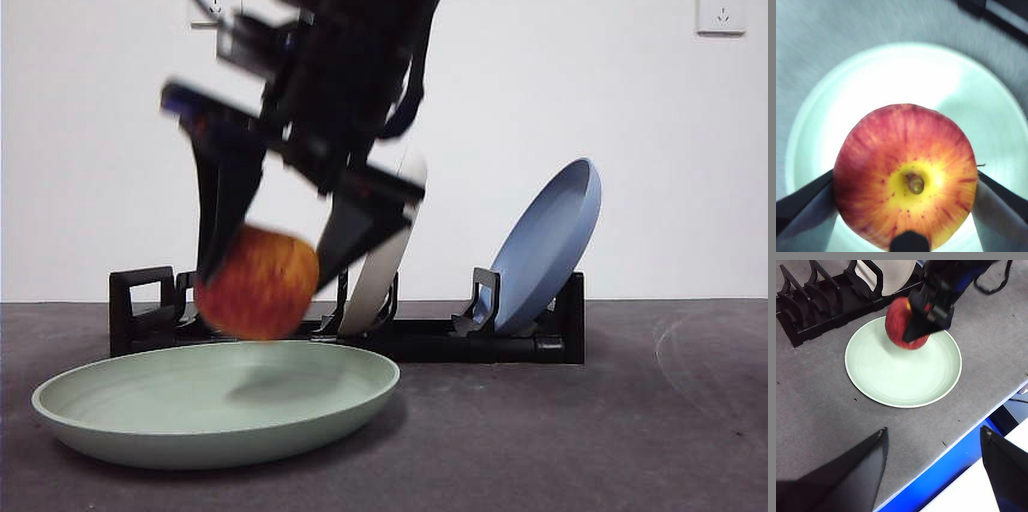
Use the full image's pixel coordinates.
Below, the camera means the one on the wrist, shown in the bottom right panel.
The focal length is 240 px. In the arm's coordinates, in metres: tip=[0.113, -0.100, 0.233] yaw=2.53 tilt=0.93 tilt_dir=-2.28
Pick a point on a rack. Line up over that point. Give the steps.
Rack: at (810, 302)
Where the gripper would land: (913, 497)
Offset right in the image ≈ -0.184 m
Offset up in the image ≈ 0.281 m
Image right, in the arm's axes = (cos(yaw), sin(yaw)) = (cos(2.53), sin(2.53)) = (-0.819, 0.574)
Image up, in the arm's axes = (-sin(yaw), cos(yaw)) = (-0.574, -0.819)
Move = offset right * image right + offset up * image up = -0.184 * (-0.819, 0.574) + 0.281 * (-0.574, -0.819) = (-0.011, -0.336) m
Goal = tip + move = (0.113, -0.100) + (-0.011, -0.336) = (0.102, -0.436) m
Distance to move = sqrt((-0.011)^2 + (-0.336)^2) = 0.336 m
Already lined up (within 0.02 m)? 0.336 >= 0.02, so no
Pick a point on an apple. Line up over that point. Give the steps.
Apple: at (900, 326)
Where the gripper would land: (913, 497)
Offset right in the image ≈ -0.034 m
Offset up in the image ≈ 0.226 m
Image right, in the arm's axes = (cos(yaw), sin(yaw)) = (cos(2.53), sin(2.53)) = (-0.819, 0.574)
Image up, in the arm's axes = (-sin(yaw), cos(yaw)) = (-0.574, -0.819)
Move = offset right * image right + offset up * image up = -0.034 * (-0.819, 0.574) + 0.226 * (-0.574, -0.819) = (-0.102, -0.205) m
Goal = tip + move = (0.113, -0.100) + (-0.102, -0.205) = (0.011, -0.305) m
Distance to move = sqrt((-0.102)^2 + (-0.205)^2) = 0.229 m
Already lined up (within 0.02 m)? 0.229 >= 0.02, so no
